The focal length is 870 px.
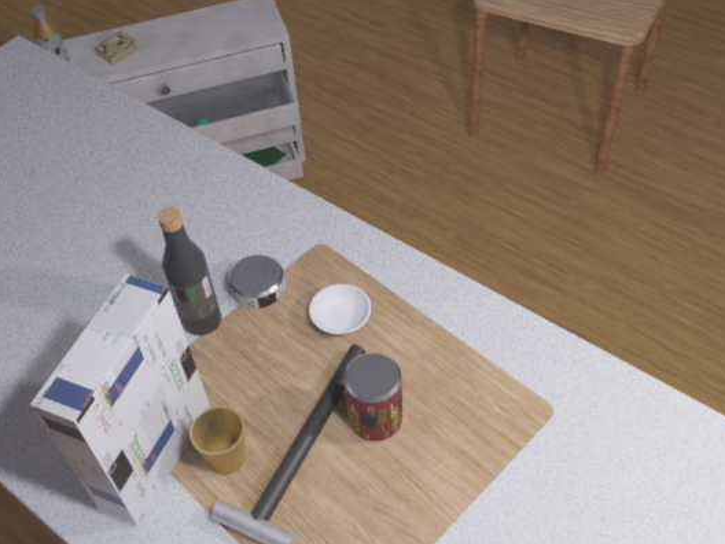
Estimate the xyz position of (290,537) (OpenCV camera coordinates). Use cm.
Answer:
(-8.8, 32.5, 106.3)

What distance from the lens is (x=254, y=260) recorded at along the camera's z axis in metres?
1.338

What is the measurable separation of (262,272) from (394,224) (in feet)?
3.595

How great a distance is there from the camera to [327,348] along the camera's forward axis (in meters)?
1.270

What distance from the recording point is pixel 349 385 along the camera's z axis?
1100 millimetres

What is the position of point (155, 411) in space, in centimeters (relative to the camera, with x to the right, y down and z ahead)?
(-25.4, 17.1, 106.7)

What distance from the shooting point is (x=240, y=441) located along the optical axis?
1098 mm

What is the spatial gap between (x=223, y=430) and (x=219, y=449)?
3.1cm

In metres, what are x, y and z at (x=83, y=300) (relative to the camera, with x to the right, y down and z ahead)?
(-0.436, 0.044, 1.350)

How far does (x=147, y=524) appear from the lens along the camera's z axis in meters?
1.111

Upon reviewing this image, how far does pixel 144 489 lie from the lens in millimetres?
1096

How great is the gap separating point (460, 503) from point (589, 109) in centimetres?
180.4

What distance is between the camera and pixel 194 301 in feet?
4.040

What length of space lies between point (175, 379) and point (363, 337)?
0.304m

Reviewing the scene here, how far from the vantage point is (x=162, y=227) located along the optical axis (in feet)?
3.725

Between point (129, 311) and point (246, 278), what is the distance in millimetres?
340

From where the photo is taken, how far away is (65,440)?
960 mm

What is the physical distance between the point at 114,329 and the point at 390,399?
35.0 cm
